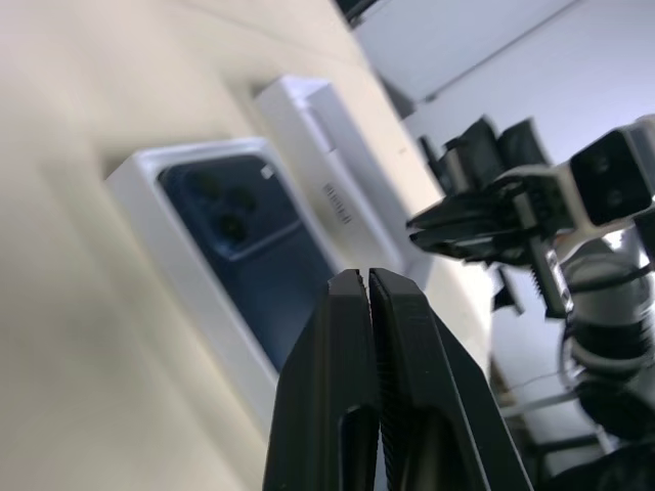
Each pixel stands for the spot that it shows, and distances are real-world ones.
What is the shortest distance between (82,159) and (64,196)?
0.021 metres

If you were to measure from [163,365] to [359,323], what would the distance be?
102 millimetres

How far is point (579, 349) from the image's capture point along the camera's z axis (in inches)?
13.88

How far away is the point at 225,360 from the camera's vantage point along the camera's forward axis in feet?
0.532

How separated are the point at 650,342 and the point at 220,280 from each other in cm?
35.7

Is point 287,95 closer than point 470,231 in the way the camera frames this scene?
No

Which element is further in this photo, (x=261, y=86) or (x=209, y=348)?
(x=261, y=86)

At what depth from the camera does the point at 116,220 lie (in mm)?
154

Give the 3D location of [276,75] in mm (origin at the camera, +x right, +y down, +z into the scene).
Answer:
(-44, -149, 345)

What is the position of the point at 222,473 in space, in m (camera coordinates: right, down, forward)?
(-0.038, 0.081, 0.143)

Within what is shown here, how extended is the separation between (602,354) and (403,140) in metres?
0.405

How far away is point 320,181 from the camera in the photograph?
0.996ft

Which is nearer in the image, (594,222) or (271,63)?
(594,222)

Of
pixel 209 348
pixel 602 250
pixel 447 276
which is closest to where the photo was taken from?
pixel 209 348

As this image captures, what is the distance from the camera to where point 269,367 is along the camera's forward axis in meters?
0.167

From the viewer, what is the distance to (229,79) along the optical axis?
0.903 ft

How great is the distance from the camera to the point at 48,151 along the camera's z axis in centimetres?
14.5

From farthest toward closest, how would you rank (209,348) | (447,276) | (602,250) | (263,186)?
(447,276) > (602,250) > (263,186) > (209,348)

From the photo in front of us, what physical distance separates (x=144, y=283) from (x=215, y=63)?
0.183 metres

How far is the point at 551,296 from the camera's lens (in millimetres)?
210

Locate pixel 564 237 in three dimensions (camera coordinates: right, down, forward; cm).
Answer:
(13.3, -0.6, 22.4)

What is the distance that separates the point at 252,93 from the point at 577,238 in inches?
9.15

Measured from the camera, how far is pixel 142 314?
145mm
